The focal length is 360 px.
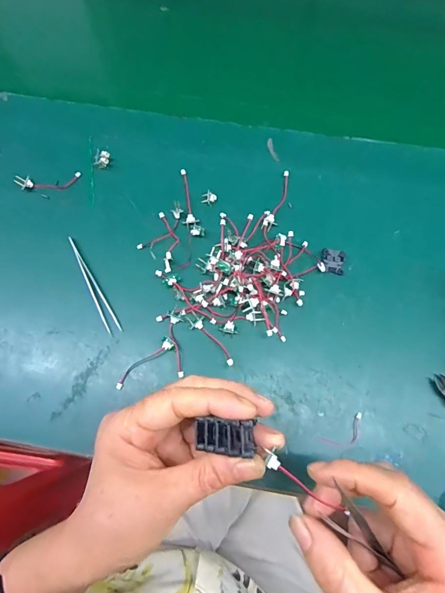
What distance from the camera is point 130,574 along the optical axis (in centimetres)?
34.3

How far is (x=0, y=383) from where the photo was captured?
1.025 feet

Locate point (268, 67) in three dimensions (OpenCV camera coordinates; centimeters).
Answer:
(13.0, -64.8, 102.8)

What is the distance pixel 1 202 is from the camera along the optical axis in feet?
1.209

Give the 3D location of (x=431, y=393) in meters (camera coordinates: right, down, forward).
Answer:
(0.177, 0.082, 0.307)

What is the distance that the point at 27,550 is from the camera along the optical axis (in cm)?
22.5

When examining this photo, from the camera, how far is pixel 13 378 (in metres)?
0.314

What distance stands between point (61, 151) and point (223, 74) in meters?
0.796

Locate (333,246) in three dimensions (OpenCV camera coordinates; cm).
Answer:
(10.8, -4.9, 35.2)

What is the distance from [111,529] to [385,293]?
28.7 centimetres

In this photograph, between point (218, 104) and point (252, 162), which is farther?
point (218, 104)

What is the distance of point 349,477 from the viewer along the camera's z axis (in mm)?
192

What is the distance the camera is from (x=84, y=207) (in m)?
0.363

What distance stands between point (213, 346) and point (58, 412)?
14.2cm

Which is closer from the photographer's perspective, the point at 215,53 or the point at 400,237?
the point at 400,237

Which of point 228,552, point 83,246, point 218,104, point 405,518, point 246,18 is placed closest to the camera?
point 405,518

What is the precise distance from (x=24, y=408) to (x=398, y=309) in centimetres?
34.2

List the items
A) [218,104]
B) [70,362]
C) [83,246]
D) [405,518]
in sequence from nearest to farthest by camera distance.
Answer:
[405,518]
[70,362]
[83,246]
[218,104]

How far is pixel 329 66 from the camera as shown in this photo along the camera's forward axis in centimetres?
102.7

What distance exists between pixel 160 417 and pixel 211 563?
23.2 centimetres

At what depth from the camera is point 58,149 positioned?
0.382 meters

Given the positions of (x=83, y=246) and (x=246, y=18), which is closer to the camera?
(x=83, y=246)

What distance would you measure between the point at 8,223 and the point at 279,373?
306mm
